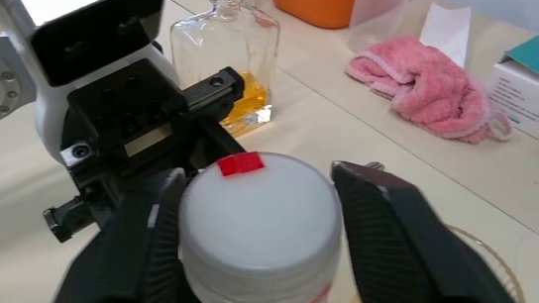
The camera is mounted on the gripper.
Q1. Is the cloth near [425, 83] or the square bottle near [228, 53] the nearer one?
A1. The square bottle is nearer.

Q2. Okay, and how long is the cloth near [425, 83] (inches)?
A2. Somewhere around 6.5 inches.

